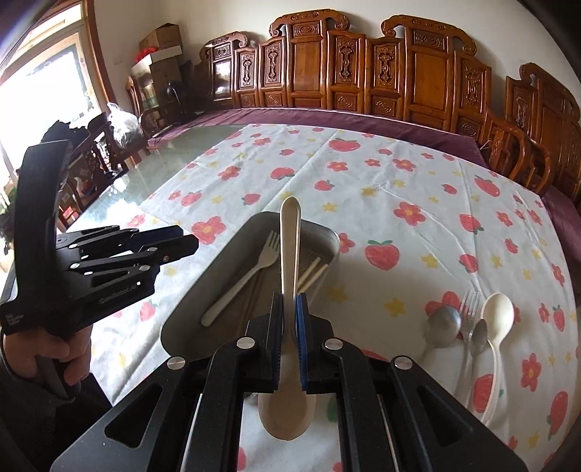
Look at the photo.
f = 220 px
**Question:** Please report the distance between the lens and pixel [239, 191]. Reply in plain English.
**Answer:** I'd say 426 mm.

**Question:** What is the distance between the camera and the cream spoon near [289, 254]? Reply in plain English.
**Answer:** About 141 mm from the camera.

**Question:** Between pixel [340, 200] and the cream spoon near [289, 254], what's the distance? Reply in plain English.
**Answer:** Approximately 258 mm.

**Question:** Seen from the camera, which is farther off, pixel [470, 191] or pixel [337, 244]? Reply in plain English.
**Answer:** Pixel [470, 191] is further.

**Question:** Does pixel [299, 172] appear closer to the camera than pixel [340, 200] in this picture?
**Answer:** Nope.

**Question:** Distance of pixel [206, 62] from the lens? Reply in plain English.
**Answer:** That's 1268 mm.

